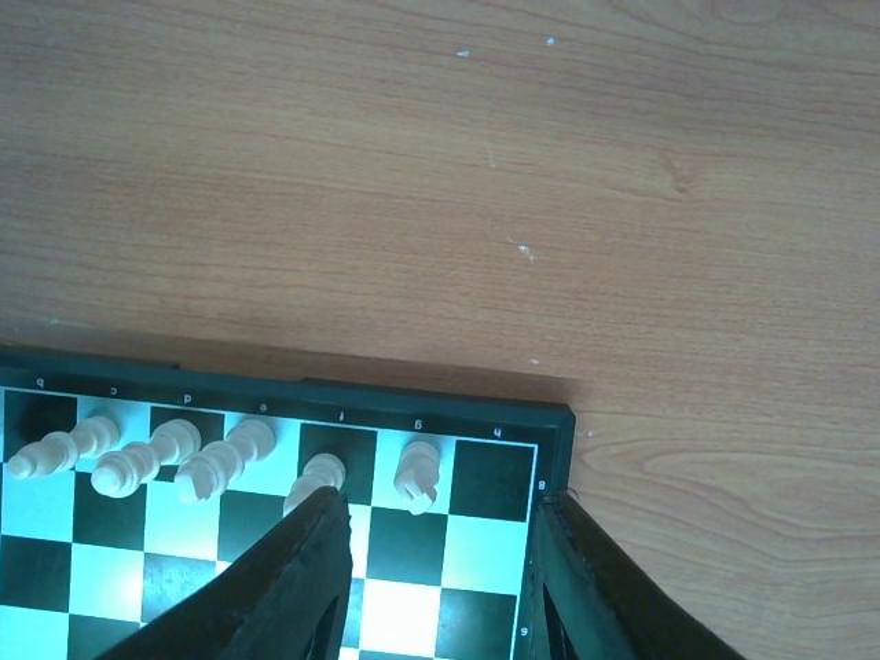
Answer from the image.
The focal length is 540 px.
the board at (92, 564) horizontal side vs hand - Left.
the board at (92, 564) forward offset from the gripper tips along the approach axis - 8.7cm.
